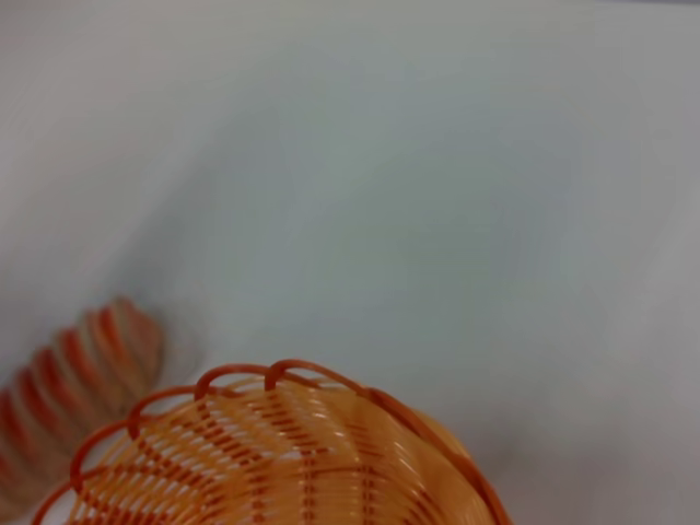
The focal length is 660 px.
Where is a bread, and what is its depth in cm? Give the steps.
Pixel: (77, 387)
Opposite edges: (23, 367), (90, 433)
Size in the image = √((90 - 23)² + (433 - 367)²) = 94 px
Actual size ≈ 5.3 cm
Depth = focal length × actual size / size in the image = 660 × 5.3 / 94 = 37.2 cm
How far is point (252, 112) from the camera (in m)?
0.445
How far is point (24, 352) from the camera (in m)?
0.418
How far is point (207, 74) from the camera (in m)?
0.489
